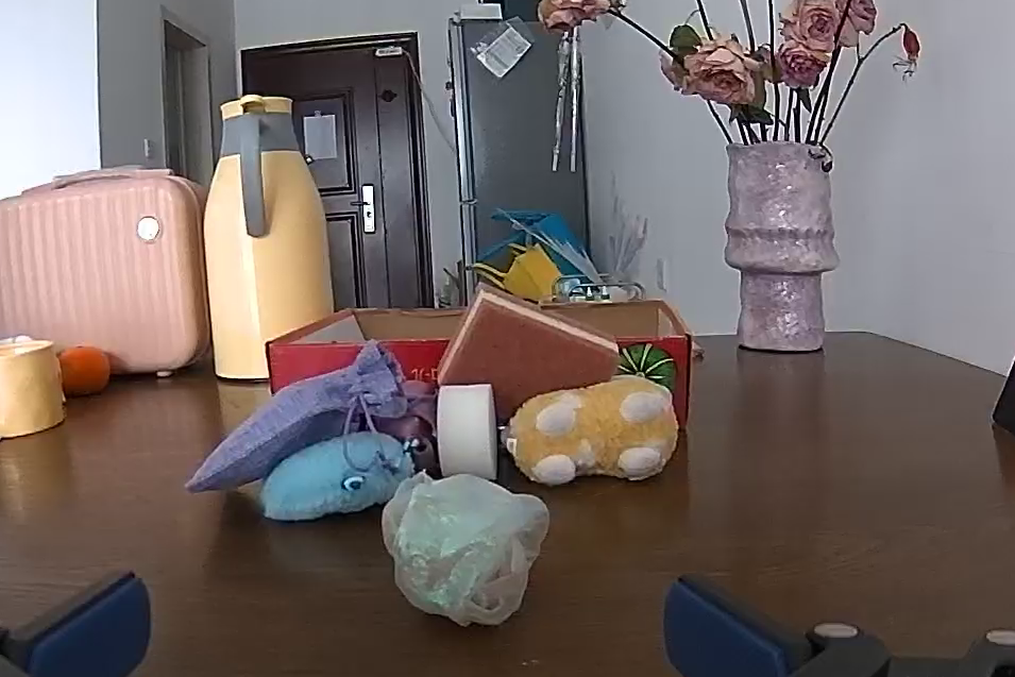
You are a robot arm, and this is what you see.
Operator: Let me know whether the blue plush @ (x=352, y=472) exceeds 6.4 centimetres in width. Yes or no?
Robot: no
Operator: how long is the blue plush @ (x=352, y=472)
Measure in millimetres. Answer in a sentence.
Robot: The object referred to as the blue plush @ (x=352, y=472) is roughly 86 millimetres long.
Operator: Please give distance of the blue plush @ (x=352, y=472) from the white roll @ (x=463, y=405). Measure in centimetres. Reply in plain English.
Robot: Straight-line distance, the blue plush @ (x=352, y=472) to the white roll @ (x=463, y=405): 8.3 centimetres.
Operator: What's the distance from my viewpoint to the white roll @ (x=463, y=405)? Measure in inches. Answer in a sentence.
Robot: The distance from the camera to the white roll @ (x=463, y=405) is 18.4 inches.
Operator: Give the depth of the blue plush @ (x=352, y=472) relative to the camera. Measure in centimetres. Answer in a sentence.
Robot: The depth of the blue plush @ (x=352, y=472) is 42.6 centimetres.
